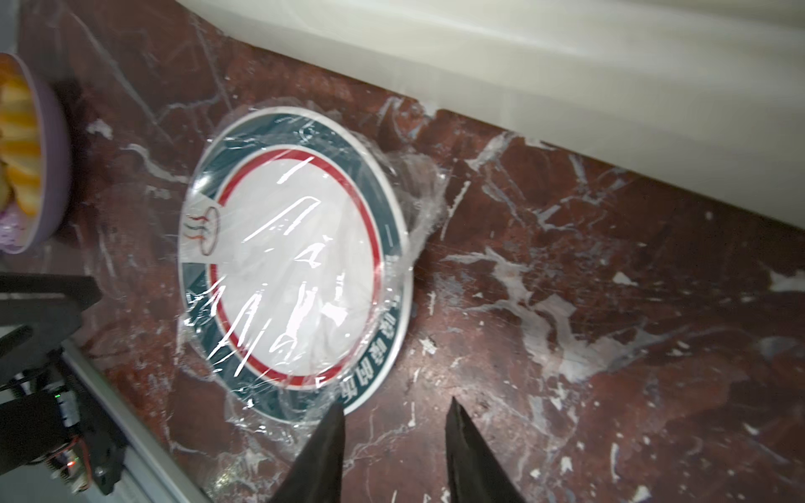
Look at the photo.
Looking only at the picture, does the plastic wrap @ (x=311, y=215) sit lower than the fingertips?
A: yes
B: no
B: no
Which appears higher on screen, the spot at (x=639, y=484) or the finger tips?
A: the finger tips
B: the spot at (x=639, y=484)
A: the finger tips
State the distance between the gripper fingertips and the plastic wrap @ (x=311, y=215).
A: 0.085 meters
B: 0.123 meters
B: 0.123 meters
